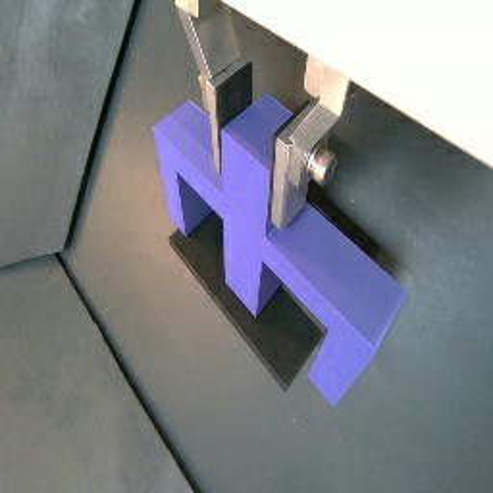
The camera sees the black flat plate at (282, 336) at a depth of 21 centimetres.
